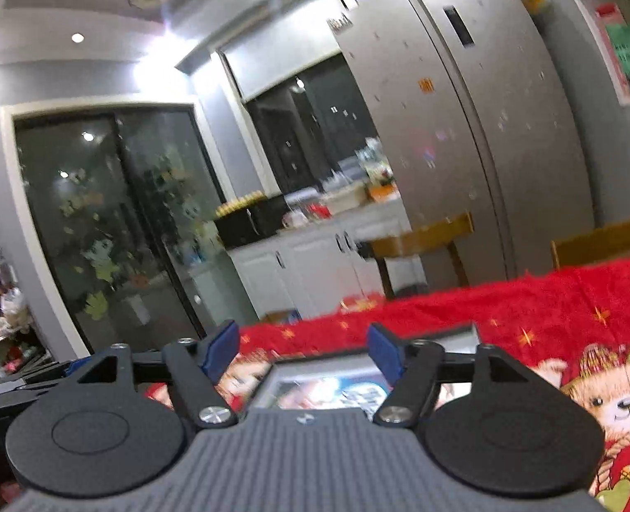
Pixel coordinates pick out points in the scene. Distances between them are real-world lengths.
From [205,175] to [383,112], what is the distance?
1.731 m

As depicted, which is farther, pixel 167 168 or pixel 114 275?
pixel 167 168

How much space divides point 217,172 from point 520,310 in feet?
8.272

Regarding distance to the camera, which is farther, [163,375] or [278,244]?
[278,244]

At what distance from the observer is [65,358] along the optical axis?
110.2 cm

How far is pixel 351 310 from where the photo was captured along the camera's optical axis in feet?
6.109

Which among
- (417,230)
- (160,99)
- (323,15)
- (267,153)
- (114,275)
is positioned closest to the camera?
(417,230)

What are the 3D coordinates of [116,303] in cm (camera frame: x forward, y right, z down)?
(153.2, -116.6, 28.5)

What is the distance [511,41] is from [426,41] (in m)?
0.396

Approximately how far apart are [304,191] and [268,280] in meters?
0.717

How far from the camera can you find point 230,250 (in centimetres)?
228.2

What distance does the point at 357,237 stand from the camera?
73.39 inches

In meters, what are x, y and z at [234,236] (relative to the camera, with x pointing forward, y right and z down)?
(2.219, -0.589, -0.146)

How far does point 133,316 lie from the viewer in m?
1.619

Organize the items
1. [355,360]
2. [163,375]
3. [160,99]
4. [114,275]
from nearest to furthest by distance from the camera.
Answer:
[163,375]
[355,360]
[114,275]
[160,99]

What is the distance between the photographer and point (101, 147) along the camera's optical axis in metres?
1.574

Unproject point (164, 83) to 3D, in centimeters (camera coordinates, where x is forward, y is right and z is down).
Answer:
(205.2, -124.4, -143.5)

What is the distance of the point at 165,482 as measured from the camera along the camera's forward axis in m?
0.035

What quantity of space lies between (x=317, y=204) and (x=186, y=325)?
4.102 ft

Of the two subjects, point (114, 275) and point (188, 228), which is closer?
point (114, 275)

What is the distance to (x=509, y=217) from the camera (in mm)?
1167

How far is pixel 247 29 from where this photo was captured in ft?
6.527

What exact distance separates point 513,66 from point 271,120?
1874 millimetres
